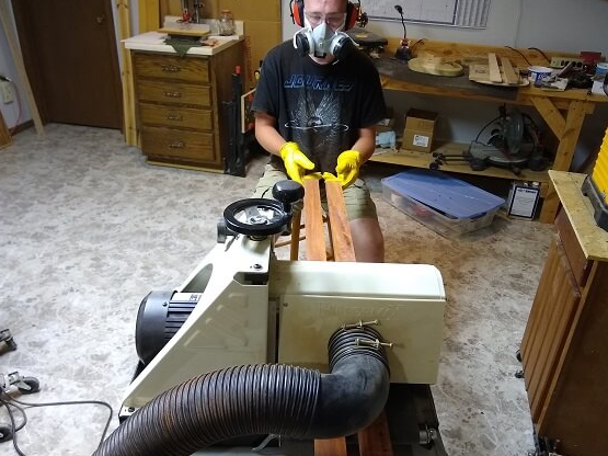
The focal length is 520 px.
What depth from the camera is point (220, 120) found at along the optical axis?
11.3 ft

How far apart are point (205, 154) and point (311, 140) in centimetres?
162

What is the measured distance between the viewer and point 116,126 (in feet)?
14.2

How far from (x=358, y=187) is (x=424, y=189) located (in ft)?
4.07

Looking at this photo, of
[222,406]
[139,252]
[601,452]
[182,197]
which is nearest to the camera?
[222,406]

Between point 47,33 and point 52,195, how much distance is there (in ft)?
5.36

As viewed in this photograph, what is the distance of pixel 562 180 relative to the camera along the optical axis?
1665mm

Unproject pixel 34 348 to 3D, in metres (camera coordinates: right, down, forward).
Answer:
(-1.05, 0.47, 2.04)

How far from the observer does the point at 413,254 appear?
9.01 feet

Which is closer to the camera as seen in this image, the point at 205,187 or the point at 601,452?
the point at 601,452

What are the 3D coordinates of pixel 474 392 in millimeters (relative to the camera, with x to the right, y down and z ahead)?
(635, 612, 1899)

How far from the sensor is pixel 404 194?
3.11m

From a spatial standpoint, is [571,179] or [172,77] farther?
[172,77]

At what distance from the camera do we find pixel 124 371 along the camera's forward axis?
1950 mm

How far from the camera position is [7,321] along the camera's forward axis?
85.3 inches

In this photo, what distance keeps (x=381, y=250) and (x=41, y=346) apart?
1374 millimetres

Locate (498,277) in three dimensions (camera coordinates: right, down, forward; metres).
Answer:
(0.98, 0.25, 2.57)

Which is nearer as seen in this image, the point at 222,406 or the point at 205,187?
the point at 222,406

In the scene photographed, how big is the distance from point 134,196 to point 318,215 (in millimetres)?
2128

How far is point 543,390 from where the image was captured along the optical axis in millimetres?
1572

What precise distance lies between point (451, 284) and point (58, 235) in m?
2.07

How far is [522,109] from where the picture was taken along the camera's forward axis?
3.44 metres

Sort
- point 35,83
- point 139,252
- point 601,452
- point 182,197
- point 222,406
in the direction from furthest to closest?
1. point 35,83
2. point 182,197
3. point 139,252
4. point 601,452
5. point 222,406
